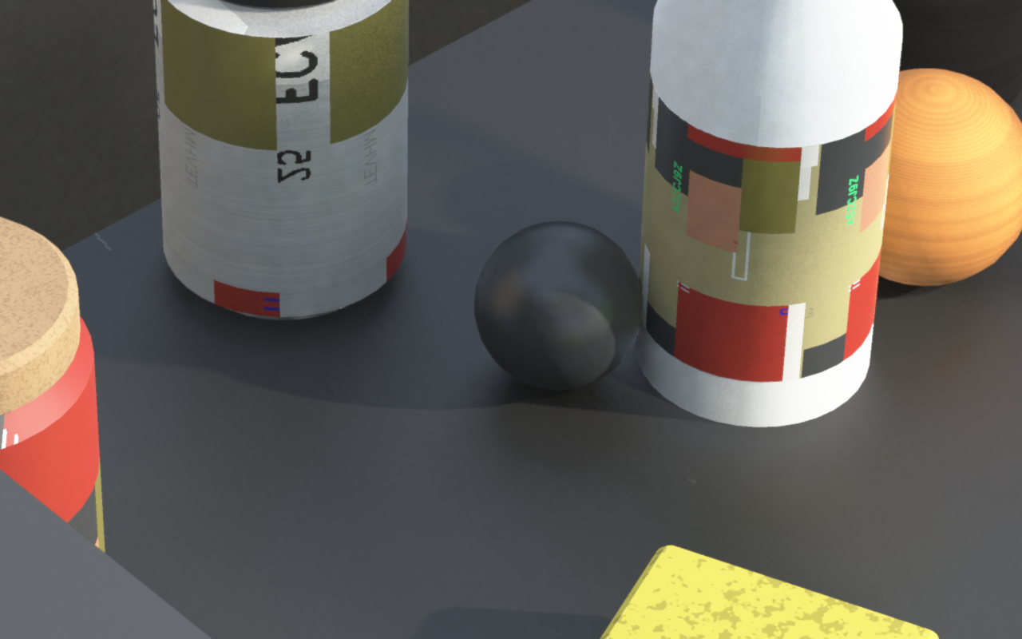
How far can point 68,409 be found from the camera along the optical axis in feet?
2.956

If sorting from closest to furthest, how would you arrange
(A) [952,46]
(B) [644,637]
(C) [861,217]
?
(B) [644,637] < (C) [861,217] < (A) [952,46]

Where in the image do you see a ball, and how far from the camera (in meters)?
(558, 305), 1.024 meters

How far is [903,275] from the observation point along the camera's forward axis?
1.068 m

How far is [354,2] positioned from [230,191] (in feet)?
0.203

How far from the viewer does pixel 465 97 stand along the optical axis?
114.8cm

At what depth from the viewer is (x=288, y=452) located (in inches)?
40.64

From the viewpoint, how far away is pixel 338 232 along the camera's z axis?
1.051 m

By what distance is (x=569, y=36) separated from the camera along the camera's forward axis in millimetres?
1171

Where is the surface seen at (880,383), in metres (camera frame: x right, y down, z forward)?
(0.095, 0.016, 1.057)

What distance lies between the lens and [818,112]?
3.221ft

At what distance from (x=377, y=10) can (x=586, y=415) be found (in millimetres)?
117

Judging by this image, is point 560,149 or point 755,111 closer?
point 755,111

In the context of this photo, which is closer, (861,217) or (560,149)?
(861,217)

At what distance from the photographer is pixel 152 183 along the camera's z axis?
5.154 feet

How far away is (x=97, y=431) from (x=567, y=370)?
150 mm

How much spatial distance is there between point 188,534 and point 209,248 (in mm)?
85

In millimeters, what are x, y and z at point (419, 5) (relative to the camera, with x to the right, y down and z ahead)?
(-36, -124, 1634)
